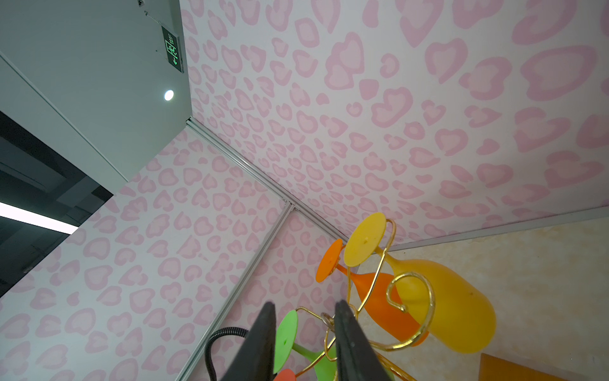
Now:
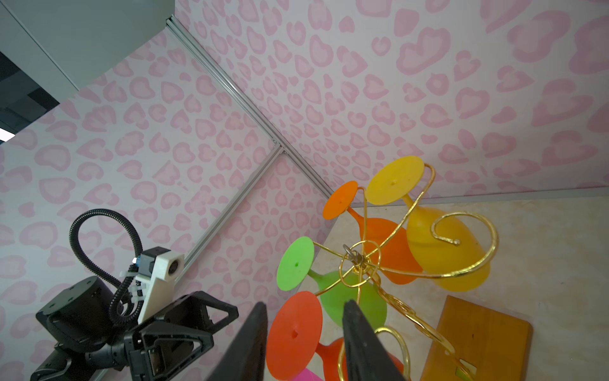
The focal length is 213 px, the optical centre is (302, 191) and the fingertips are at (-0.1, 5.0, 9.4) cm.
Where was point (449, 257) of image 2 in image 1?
[443, 313]
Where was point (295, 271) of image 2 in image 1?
[283, 349]
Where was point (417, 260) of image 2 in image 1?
[415, 319]
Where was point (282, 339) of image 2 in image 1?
out of view
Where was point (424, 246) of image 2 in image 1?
[414, 303]
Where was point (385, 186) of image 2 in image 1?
[359, 245]
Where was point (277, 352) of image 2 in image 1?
out of view
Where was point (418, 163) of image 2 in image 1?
[381, 220]
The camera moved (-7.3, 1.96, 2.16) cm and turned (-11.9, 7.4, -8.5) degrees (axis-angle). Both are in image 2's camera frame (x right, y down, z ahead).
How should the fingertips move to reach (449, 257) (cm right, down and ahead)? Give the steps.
Match in image 1: (443, 313)
Lens distortion: small
Without the rotation = (443, 313) rotated by (11.9, -7.4, 8.5) degrees = (383, 268)
Shift in x = 383 - 449 = -66 px
Pixels from centre = 383 - 302 = 81 px
Depth = (focal length * move right - pixels from centre * move ahead) / shift = (213 * (-7.3) - 81 * 2.16) / (-66) = (-1554.9 - 174.96) / (-66) = -1729.86 / (-66) = 26.2 cm
Right of the camera ~ 18.2 cm
Down from the camera ~ 7.5 cm
Offset = (right, down, depth) - fingertips = (18.2, 7.5, 26.2) - (-0.1, 5.0, 9.4) = (18.3, 2.5, 16.8) cm
Between the fingers? no
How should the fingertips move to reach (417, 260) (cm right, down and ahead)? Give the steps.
Match in image 1: (415, 319)
Lens distortion: small
Without the rotation = (415, 319) rotated by (11.9, -7.4, 8.5) degrees = (359, 271)
Shift in x = 359 - 417 = -58 px
Pixels from centre = 359 - 302 = 57 px
Depth = (focal length * move right - pixels from centre * move ahead) / shift = (213 * (-7.3) - 57 * 2.16) / (-58) = (-1554.9 - 123.12) / (-58) = -1678.02 / (-58) = 28.9 cm
Right of the camera ~ 15.7 cm
Down from the camera ~ 8.7 cm
Offset = (right, down, depth) - fingertips = (15.7, 8.7, 28.9) - (-0.1, 5.0, 9.4) = (15.8, 3.7, 19.5) cm
Between the fingers? no
